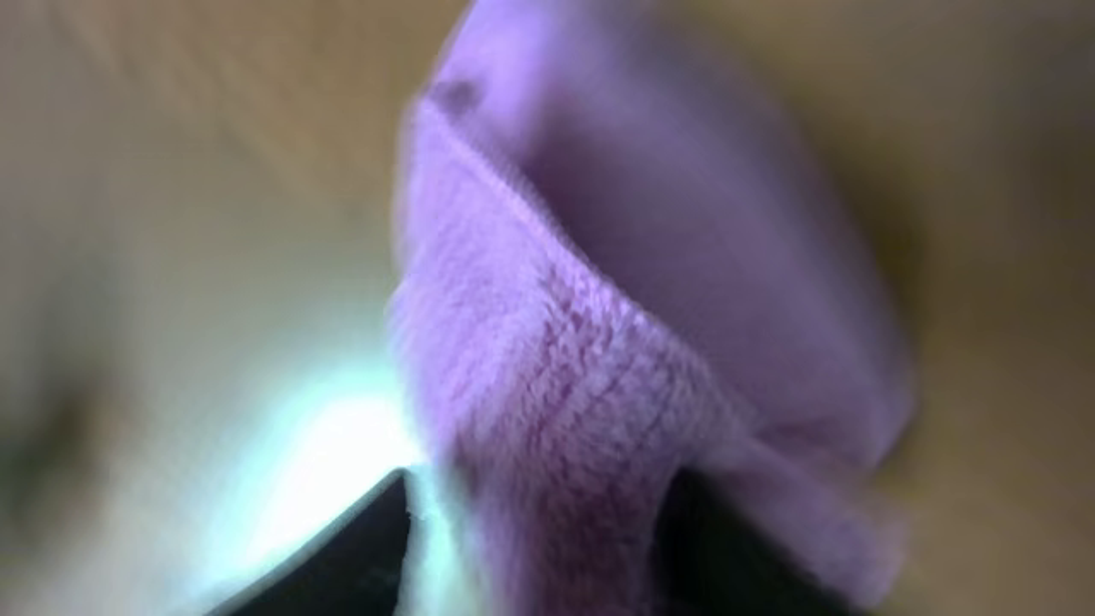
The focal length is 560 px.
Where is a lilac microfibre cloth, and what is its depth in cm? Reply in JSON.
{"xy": [591, 137], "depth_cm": 23.6}
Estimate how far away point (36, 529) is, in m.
0.299
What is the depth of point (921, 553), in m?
0.228
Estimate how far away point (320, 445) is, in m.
0.273
